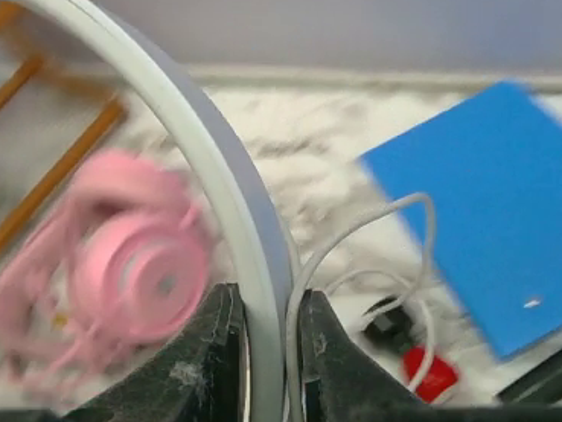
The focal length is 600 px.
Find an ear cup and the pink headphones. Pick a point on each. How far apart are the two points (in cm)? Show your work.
Ear cup: at (139, 278), depth ≈ 44.1 cm
Pink headphones: at (128, 239), depth ≈ 44.2 cm
Offset in the image plane ≈ 2.9 cm
Depth offset = 44.2 − 44.1 = 0.1 cm
Straight-line distance = √(offset in the image plane² + depth offset²) = √(2.9² + 0.1²) = 2.9 cm
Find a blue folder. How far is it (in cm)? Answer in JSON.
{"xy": [549, 235], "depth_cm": 44.5}
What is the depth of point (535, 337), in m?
0.41
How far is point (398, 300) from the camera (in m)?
0.45
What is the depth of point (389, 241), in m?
0.50
